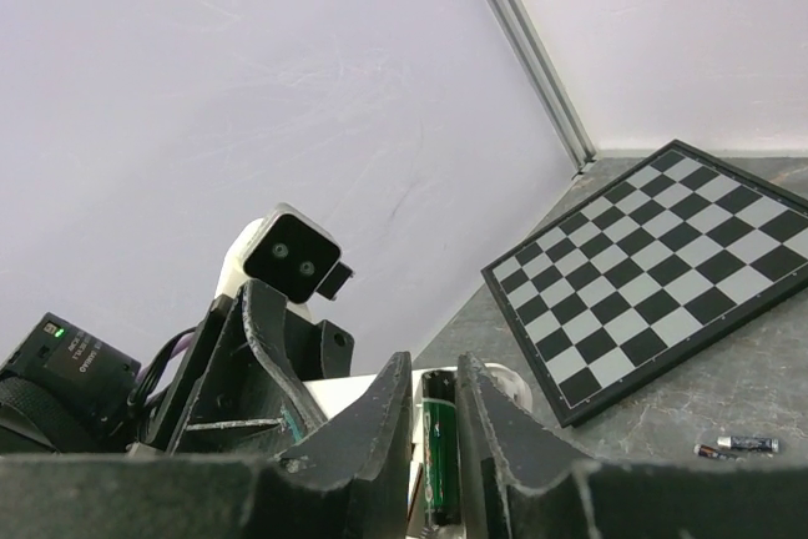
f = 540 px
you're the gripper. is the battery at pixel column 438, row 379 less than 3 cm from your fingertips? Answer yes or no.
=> Yes
